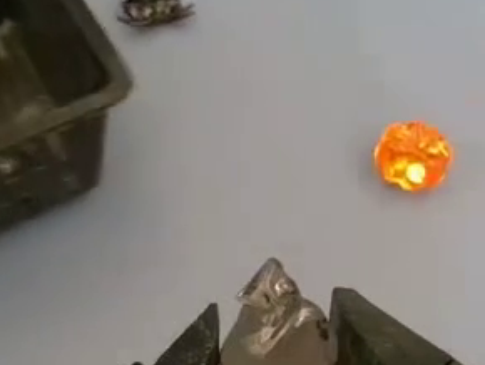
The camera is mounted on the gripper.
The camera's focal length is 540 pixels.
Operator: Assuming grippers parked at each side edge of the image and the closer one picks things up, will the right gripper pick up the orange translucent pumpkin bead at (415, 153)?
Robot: Yes.
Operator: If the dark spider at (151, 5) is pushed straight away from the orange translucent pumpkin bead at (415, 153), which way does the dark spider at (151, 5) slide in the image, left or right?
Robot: Left.
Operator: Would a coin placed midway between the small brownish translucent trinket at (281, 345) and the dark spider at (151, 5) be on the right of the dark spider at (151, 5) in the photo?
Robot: Yes.
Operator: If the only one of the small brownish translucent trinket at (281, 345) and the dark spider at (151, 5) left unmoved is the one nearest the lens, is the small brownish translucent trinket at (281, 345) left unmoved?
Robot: Yes.
